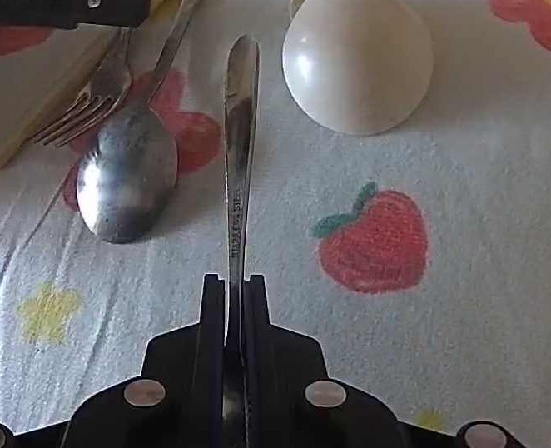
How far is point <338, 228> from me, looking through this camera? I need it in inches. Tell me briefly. Relative to the camera, point <338, 228> sits at a depth of 6.4 inches.
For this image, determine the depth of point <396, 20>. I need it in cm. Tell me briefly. Point <396, 20> appears at a camera distance of 16.4 centimeters.
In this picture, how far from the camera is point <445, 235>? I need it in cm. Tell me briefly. Point <445, 235> has a depth from the camera of 15.5 centimeters.
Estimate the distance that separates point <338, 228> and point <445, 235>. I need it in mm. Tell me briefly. Straight-line distance, point <338, 228> to point <445, 235>: 34 millimeters.
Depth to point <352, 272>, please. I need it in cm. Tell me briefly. In camera coordinates, point <352, 272> has a depth of 15.7 centimeters.
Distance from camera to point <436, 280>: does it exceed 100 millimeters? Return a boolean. true
